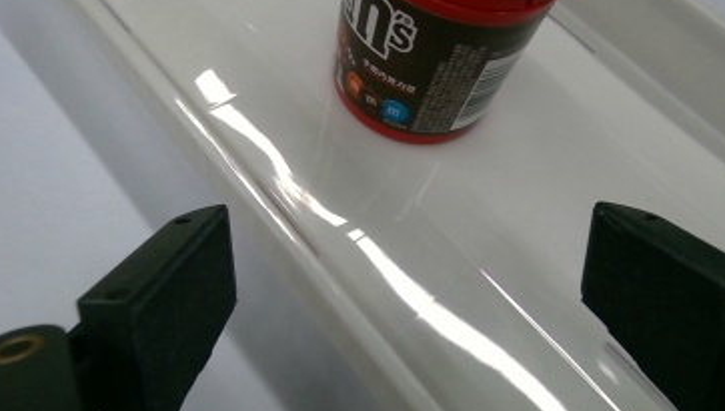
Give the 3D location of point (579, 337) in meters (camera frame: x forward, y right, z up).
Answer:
(0.151, 0.076, -0.046)

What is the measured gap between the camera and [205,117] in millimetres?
160

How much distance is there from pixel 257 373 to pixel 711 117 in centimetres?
22.8

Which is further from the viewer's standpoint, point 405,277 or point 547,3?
point 405,277

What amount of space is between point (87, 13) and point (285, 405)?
0.456 feet

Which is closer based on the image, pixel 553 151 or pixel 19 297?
pixel 19 297

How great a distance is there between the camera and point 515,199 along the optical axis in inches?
6.67

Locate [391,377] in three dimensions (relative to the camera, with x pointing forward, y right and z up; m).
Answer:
(0.118, 0.008, -0.046)

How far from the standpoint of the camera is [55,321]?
0.126m

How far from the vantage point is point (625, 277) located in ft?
0.267

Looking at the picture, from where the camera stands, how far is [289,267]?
0.135 m

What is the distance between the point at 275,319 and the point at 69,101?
10.8cm

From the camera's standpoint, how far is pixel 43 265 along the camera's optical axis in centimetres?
13.2

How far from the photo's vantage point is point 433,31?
0.395ft

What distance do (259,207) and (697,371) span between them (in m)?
0.102

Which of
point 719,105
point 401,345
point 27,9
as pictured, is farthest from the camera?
point 719,105

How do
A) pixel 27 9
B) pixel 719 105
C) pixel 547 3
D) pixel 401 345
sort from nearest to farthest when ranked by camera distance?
pixel 547 3 < pixel 401 345 < pixel 27 9 < pixel 719 105

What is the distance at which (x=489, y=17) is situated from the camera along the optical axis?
115 millimetres

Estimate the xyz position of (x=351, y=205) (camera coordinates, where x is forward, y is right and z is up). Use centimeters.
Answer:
(15.5, -0.4, 0.0)

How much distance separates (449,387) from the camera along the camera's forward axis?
13.6 centimetres

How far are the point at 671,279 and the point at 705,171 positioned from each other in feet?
0.539

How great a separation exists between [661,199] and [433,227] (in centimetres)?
10.6

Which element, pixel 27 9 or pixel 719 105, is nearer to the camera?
pixel 27 9
